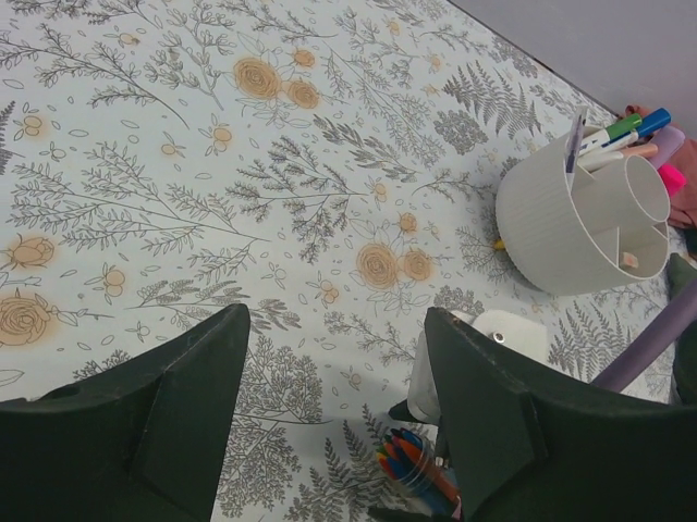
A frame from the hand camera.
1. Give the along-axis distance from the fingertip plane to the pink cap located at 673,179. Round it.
0.21 m.
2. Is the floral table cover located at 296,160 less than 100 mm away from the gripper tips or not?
No.
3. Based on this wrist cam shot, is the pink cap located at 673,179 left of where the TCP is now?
No.
